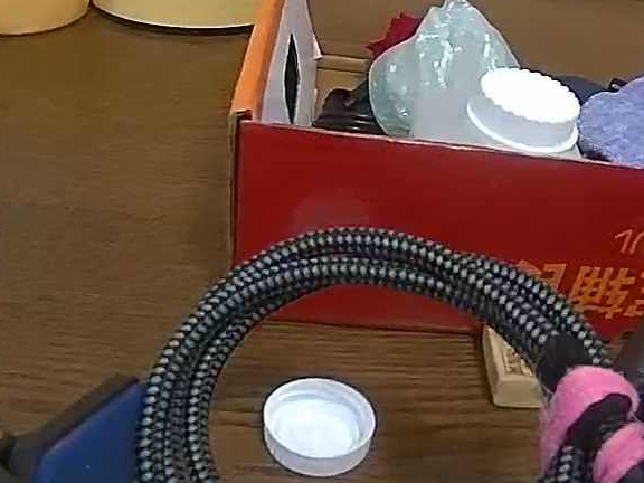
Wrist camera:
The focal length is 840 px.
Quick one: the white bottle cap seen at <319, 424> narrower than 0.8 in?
No
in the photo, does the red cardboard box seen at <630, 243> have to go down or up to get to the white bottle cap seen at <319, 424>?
Down
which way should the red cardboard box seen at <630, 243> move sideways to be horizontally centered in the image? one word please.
Left
